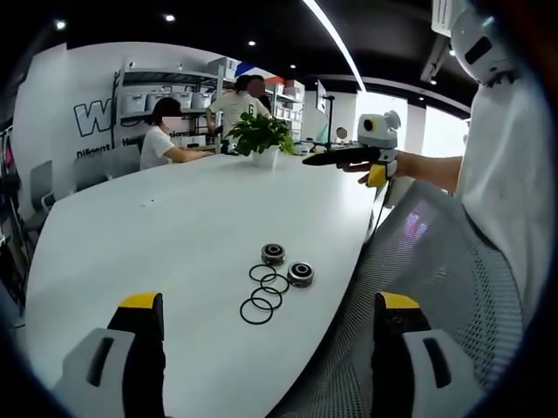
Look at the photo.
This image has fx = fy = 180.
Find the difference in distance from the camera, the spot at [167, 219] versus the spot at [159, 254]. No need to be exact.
12 centimeters
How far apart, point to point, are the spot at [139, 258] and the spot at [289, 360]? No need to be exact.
31 centimeters
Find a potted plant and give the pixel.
[261, 135]
